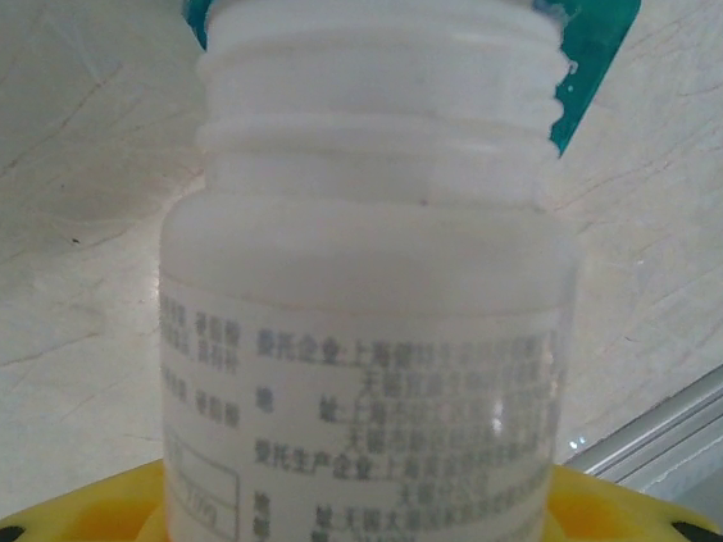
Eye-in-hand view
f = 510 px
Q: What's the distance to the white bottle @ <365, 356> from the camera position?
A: approx. 48 mm
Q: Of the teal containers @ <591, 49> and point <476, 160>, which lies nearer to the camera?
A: point <476, 160>
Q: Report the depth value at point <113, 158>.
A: approx. 101 mm
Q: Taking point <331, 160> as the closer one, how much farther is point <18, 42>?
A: approx. 35 mm
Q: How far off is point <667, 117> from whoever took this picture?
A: approx. 163 mm
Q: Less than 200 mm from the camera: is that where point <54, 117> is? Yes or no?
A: yes
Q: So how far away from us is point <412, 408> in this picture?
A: approx. 49 mm
